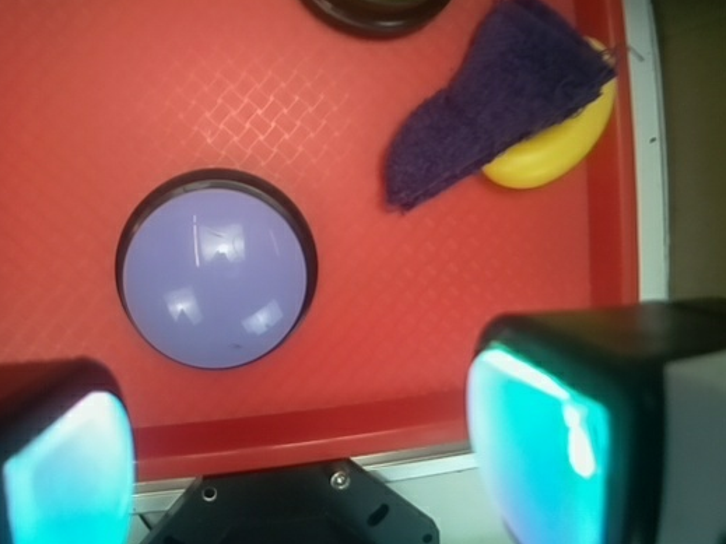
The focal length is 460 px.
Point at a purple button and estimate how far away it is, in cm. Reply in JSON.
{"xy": [214, 278], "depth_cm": 17.8}
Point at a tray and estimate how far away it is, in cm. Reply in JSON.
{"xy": [23, 90], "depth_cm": 19.5}
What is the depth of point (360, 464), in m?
0.22
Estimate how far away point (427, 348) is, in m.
0.23
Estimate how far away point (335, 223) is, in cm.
21.8
